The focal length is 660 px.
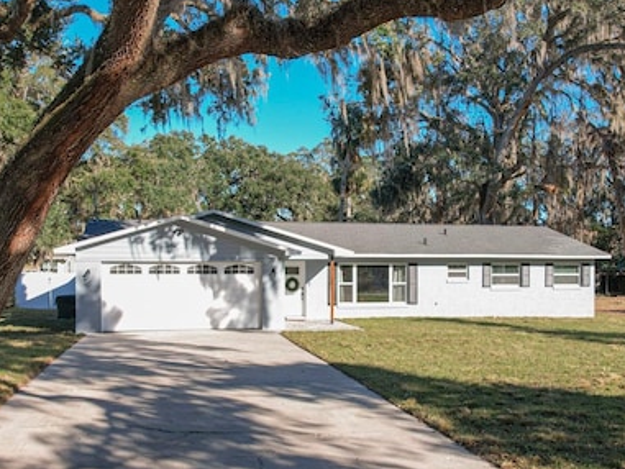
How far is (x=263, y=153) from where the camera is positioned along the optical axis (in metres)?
41.1

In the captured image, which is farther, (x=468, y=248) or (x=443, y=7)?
(x=468, y=248)

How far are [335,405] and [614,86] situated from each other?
22.1 metres

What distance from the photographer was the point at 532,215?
3405 centimetres

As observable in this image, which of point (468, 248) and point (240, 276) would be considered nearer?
point (240, 276)

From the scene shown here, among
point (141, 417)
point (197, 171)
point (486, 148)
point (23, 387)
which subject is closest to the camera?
point (141, 417)

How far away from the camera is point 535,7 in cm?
2368

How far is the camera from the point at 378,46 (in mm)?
11349

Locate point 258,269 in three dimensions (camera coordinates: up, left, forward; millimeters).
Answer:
(-971, 1472, 17905)

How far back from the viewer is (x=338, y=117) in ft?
98.9

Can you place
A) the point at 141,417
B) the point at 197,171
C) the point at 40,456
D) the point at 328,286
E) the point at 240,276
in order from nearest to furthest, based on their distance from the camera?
1. the point at 40,456
2. the point at 141,417
3. the point at 240,276
4. the point at 328,286
5. the point at 197,171

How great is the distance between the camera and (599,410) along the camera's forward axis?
23.8ft

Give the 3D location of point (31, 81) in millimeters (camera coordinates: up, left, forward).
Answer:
(5698, 10462, 25110)

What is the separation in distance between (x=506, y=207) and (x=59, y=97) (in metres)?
26.0

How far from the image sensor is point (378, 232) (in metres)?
23.4

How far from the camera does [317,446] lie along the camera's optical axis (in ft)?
19.3

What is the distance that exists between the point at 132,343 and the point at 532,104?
20731 mm

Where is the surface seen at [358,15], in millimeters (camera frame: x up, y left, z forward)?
(2154, -456, 6591)

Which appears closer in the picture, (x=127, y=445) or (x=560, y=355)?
(x=127, y=445)

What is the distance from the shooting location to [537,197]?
104 feet

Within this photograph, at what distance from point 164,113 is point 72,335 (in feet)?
22.5

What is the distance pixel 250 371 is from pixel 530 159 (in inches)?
878

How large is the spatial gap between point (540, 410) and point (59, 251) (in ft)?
45.4
